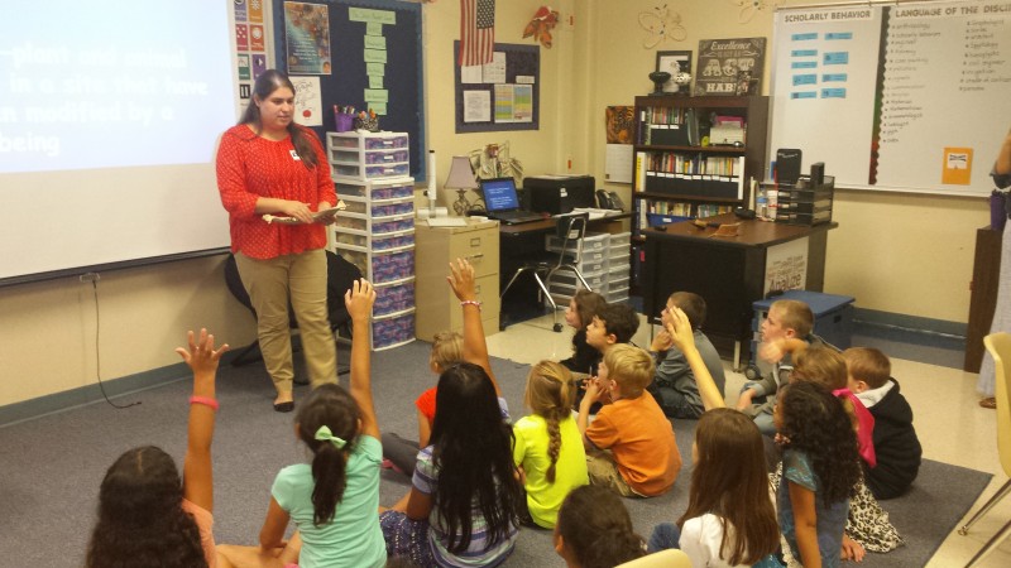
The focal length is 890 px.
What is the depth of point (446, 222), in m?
5.430
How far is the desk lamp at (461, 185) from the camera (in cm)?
583.2
